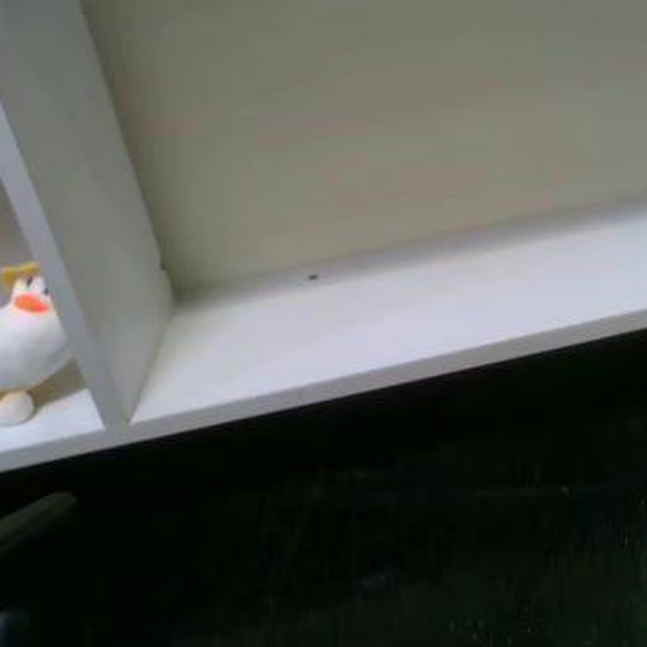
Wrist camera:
Up-down offset from the TCP line to the white divider at (20, 47), per the wrist camera? Answer in centimeters.
Answer:
up 6.0
Approach-axis distance from fingertips to the white divider at (20, 47), please. Answer in centimeters. Just the number.
Answer:
22.8
Is the white divider at (20, 47) on the left or right of the gripper as seen in the photo?
Answer:
left
